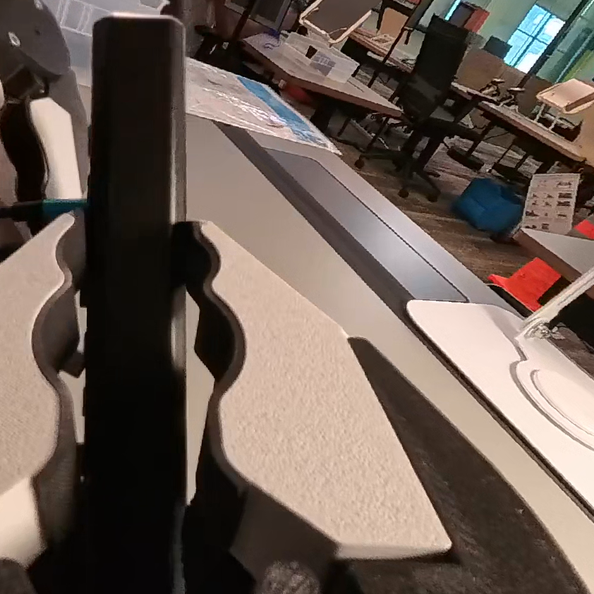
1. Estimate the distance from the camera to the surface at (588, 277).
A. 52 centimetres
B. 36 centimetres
A
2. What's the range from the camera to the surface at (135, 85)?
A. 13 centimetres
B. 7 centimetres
A
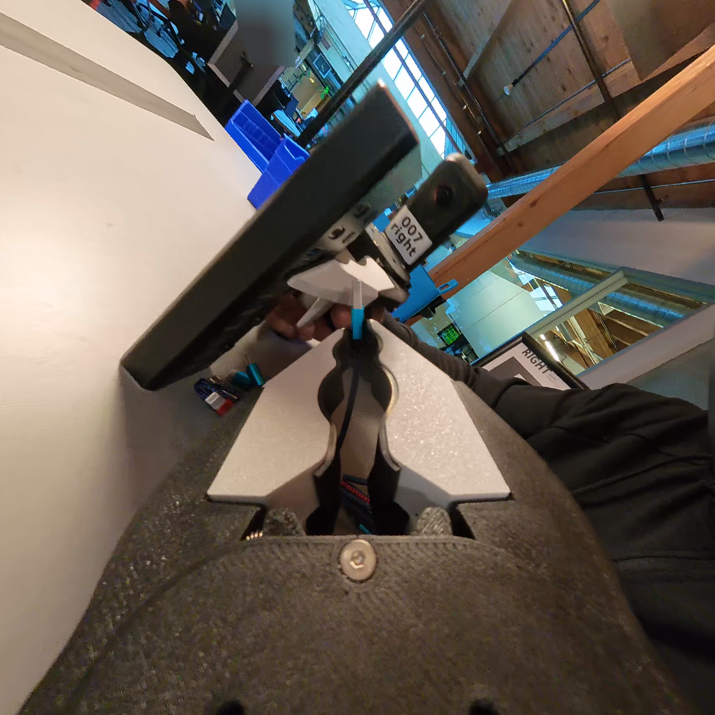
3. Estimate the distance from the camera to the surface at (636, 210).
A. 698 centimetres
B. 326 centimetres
B
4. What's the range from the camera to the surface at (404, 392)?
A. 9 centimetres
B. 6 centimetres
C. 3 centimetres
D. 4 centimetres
A
